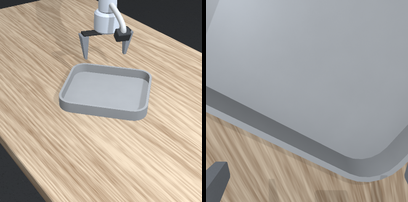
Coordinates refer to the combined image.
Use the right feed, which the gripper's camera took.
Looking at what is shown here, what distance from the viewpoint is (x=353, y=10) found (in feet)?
0.46

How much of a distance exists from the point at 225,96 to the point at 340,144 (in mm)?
117

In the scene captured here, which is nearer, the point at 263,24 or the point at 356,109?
the point at 263,24

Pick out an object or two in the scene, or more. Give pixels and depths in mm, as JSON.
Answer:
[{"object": "tray", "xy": [321, 76], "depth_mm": 161}]

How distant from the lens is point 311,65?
157 mm

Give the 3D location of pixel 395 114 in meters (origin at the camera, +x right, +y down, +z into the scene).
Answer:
(0.084, 0.013, 0.175)

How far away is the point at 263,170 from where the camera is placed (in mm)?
205

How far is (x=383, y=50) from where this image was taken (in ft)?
0.50

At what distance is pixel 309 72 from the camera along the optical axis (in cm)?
15.9

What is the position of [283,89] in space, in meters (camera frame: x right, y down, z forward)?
(-0.020, -0.010, 0.166)

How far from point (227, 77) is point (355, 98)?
0.371 ft

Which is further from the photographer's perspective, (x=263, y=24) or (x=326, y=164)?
(x=326, y=164)

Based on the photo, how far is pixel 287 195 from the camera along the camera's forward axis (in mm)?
220

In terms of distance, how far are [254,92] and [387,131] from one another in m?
0.13

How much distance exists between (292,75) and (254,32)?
0.04 meters

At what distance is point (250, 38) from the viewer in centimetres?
14.9

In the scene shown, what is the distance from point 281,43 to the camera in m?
0.15
